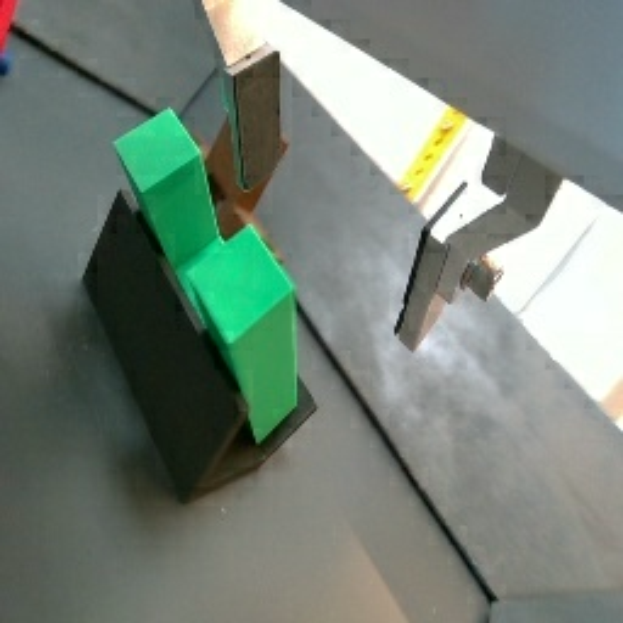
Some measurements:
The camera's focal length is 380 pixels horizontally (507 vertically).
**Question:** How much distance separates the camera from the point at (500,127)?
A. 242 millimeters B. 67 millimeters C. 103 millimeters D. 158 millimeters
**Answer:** B. 67 millimeters

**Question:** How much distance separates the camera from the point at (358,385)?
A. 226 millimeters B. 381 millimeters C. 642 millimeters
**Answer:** B. 381 millimeters

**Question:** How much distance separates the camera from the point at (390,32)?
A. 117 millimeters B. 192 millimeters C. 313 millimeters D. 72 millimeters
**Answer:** D. 72 millimeters

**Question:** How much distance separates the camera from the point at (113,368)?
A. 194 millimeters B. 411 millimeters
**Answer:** A. 194 millimeters

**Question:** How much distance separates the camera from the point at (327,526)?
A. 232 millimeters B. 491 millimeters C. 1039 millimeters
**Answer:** A. 232 millimeters

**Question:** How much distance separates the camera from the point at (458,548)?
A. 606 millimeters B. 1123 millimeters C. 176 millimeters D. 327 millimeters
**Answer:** D. 327 millimeters

